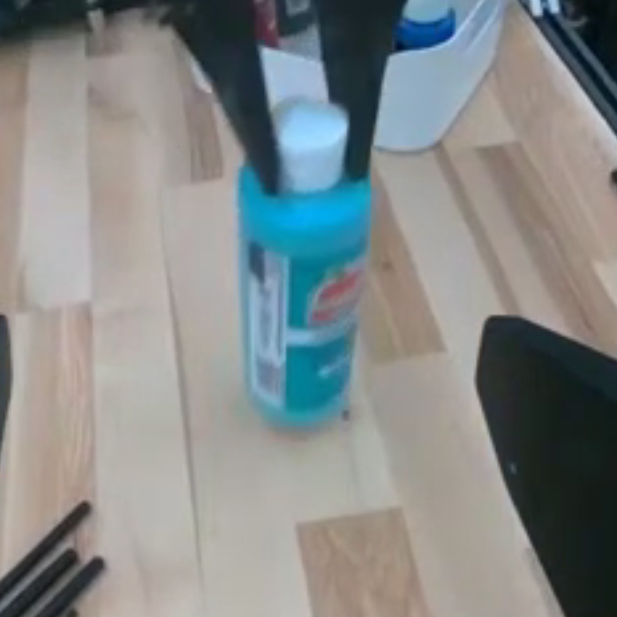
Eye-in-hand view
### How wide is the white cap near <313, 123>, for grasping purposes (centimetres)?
2.2 cm

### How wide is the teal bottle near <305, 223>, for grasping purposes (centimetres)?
4.7 cm

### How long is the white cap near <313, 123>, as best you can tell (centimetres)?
3.2 cm

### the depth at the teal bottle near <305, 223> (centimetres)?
29.9 cm

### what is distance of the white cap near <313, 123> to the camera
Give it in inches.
11.5 in

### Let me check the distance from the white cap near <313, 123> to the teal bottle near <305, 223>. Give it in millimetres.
35 mm

